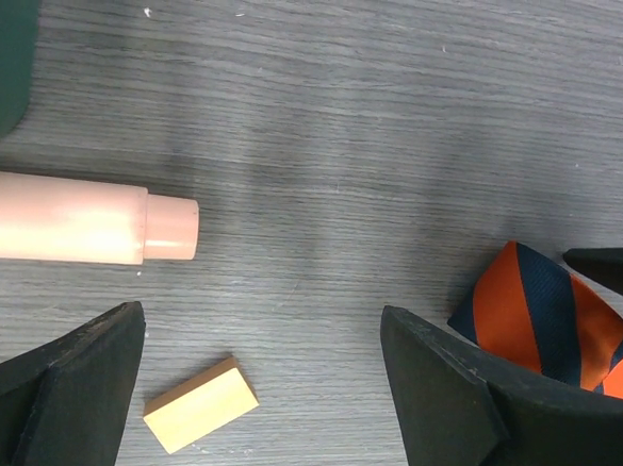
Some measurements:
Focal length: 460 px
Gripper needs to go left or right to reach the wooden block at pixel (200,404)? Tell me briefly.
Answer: From what I can see, left.
